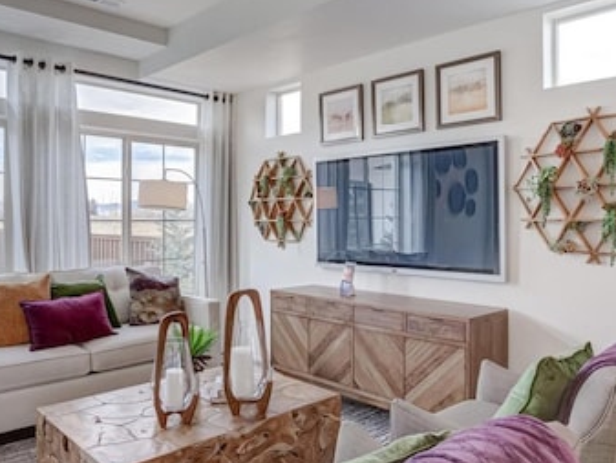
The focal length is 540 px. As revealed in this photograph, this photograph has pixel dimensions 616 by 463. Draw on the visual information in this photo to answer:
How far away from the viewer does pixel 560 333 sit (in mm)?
3174

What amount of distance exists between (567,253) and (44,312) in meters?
3.11

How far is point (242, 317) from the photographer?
2598 millimetres

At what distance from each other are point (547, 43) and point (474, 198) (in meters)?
0.98

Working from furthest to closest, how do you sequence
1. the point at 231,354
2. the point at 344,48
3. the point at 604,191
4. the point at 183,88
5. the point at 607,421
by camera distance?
the point at 183,88 → the point at 344,48 → the point at 604,191 → the point at 231,354 → the point at 607,421

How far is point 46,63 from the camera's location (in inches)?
158

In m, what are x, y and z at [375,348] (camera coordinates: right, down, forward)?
(0.42, 0.74, 3.53)

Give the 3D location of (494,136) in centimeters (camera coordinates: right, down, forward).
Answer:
(113, -59, 341)

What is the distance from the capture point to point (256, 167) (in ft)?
16.7

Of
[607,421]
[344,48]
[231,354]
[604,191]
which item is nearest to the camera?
[607,421]

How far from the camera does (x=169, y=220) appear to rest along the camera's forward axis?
5065 mm

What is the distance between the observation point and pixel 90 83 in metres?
4.39

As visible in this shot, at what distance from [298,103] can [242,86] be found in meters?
0.57

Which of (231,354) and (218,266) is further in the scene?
(218,266)

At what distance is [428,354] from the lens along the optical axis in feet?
10.7

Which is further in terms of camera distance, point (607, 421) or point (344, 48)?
point (344, 48)

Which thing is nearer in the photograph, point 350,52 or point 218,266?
point 350,52

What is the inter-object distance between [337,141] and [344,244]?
0.82m

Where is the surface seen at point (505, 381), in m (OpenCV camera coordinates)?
(0.85, 0.65, 2.46)

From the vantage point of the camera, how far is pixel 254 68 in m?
4.32

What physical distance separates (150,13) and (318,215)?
6.66 feet

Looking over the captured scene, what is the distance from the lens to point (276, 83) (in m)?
4.86

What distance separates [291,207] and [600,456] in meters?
3.42
